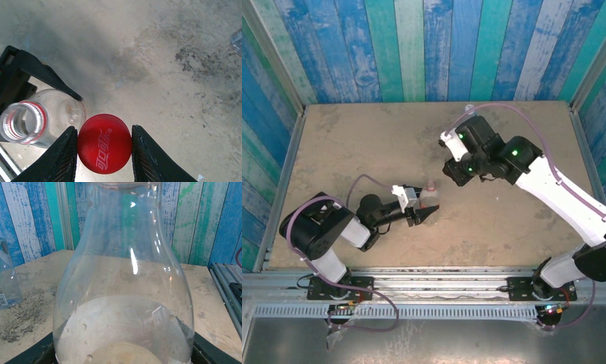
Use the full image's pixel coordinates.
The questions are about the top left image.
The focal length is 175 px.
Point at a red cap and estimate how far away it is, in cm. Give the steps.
Pixel: (104, 143)
Edges: (104, 114), (104, 174)
Apparent size = 174 − 114 = 60 px
True size ≈ 3.1 cm
Depth = focal length × true size / apparent size = 175 × 3.1 / 60 = 9.0 cm
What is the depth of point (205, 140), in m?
0.326
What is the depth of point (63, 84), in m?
0.203
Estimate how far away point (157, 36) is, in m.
0.373
